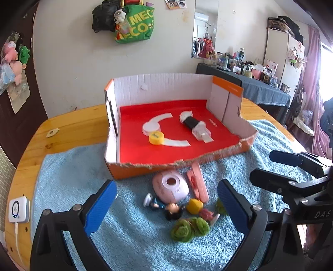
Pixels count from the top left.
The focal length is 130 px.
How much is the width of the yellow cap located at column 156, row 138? 3.0 cm
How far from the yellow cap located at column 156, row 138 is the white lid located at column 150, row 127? 4.2 cm
